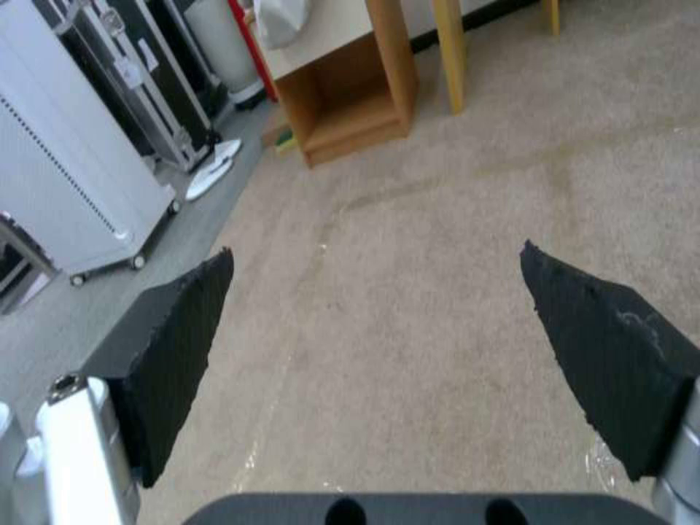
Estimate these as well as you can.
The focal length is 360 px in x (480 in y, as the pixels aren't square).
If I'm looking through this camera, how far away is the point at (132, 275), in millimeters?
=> 1558 mm, roughly.
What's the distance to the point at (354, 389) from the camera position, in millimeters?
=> Somewhere near 716 mm.
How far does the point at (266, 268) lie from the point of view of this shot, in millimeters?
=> Somewhere near 1106 mm.
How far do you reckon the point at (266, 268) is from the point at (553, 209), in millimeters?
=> 782 mm
